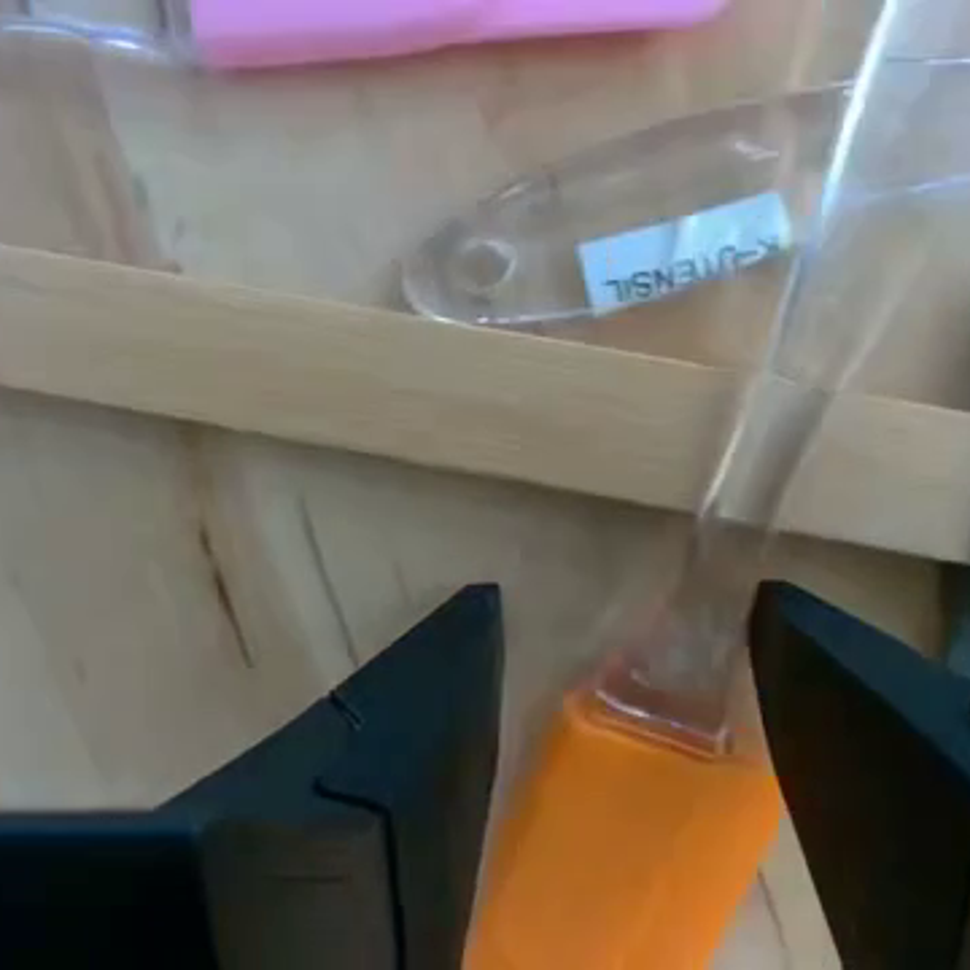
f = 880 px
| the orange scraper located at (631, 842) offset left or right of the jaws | left: 0.2 cm |
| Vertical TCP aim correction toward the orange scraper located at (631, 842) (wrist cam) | down |
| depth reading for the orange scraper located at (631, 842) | 9.7 cm |
